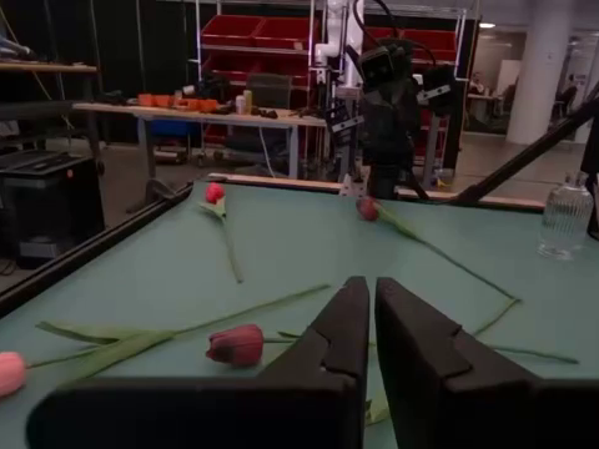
- What's the straight distance from the point at (247, 101) over to the point at (221, 80) (m)?
= 0.68
- What is the depth value of the point at (106, 213) (m)?
= 3.14
- What depth would a depth sensor at the camera report for the point at (120, 266) (m)?
= 0.51
- How far off is the point at (247, 101) from whoever took this picture (m)?
= 3.11
